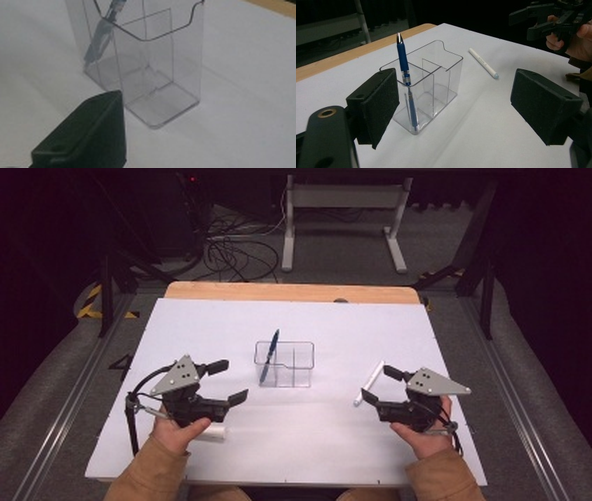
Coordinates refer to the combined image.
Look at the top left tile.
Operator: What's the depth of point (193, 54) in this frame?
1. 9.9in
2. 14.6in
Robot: 1.
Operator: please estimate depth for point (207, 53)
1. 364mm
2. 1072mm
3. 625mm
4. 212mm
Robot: 1.
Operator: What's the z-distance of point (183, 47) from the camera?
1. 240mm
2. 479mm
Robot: 1.
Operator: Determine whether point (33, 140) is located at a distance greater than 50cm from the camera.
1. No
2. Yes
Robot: 1.
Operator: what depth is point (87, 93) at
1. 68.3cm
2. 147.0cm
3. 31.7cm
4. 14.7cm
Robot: 3.
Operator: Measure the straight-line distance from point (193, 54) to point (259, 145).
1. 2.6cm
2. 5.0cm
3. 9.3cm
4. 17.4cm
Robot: 3.
